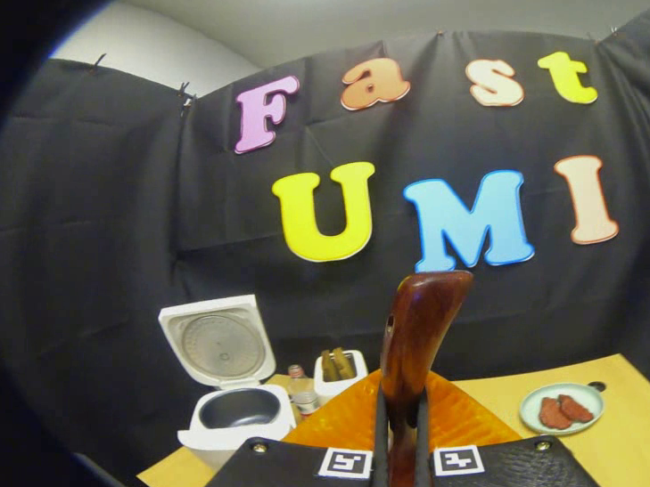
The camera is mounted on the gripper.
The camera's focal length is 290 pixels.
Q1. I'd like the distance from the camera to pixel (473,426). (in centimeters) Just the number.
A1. 7

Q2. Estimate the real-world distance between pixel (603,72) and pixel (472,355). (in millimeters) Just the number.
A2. 1310

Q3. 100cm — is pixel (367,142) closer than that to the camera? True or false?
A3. true

